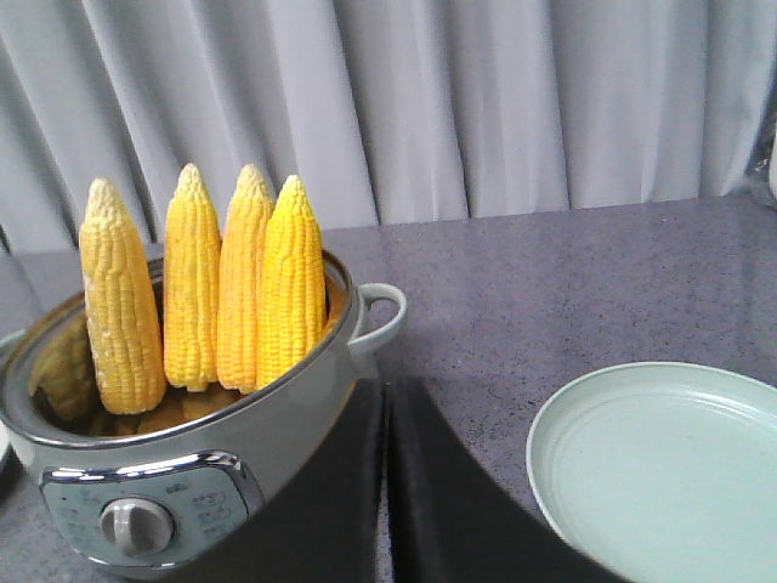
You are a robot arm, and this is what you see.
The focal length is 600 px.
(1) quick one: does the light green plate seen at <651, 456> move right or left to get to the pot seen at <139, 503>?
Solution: left
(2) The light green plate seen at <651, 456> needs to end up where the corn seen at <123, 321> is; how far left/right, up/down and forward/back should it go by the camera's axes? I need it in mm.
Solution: 370 to the left, 90 up and 23 forward
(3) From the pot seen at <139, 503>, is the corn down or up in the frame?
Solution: up
